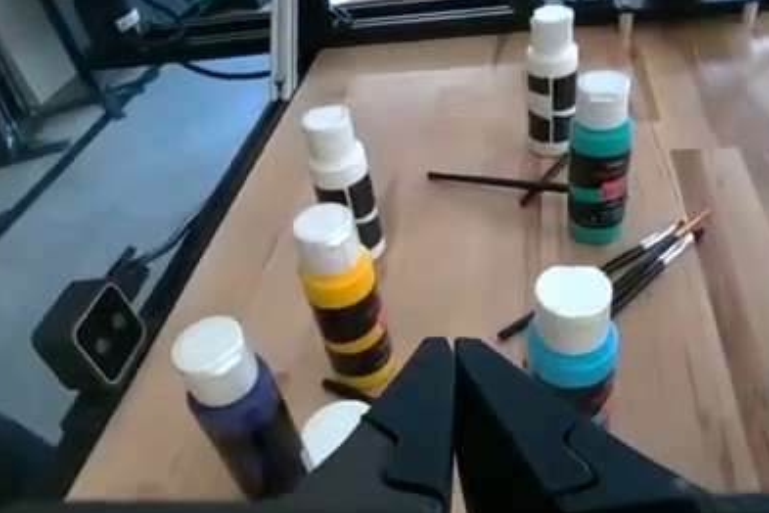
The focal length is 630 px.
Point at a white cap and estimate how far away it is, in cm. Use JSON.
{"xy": [572, 286], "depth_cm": 22.6}
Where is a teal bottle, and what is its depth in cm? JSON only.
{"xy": [603, 132], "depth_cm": 33.7}
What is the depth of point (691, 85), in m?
0.50
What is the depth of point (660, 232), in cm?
37.8
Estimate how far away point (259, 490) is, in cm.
27.1
